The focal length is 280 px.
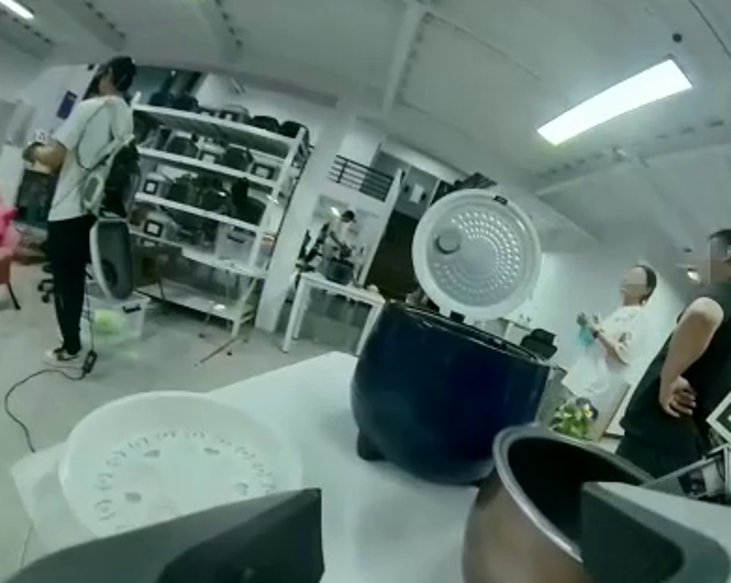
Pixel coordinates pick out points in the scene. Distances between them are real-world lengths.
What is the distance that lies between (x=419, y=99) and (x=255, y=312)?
9.338ft

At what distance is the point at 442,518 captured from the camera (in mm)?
250

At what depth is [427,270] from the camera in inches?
21.18

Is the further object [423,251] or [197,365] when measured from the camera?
[197,365]

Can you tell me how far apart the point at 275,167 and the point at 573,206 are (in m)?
3.446

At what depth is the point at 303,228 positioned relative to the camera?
3.134 metres

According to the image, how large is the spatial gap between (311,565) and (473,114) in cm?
337.5

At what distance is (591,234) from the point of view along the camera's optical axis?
306.2 cm

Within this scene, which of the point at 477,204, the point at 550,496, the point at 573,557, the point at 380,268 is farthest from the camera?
the point at 380,268

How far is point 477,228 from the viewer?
53.8 cm

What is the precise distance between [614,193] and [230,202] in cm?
381.6

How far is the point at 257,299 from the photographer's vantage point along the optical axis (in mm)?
3173

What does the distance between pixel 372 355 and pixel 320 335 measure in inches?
118.96

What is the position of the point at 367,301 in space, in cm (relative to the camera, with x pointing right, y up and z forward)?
(1.5, -9.3, 266.4)

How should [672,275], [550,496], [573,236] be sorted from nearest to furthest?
[550,496] → [672,275] → [573,236]

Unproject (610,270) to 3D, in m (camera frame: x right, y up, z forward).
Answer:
(2.958, 0.417, 2.676)

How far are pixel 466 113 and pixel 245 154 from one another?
2186 mm

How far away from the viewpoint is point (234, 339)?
2618 mm

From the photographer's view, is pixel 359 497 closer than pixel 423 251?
Yes

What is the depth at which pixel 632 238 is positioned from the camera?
2.476 meters

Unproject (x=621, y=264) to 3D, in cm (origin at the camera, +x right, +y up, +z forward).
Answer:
(300.5, 49.0, 253.4)

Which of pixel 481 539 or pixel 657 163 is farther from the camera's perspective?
pixel 657 163

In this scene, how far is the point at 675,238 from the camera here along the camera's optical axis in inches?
80.96
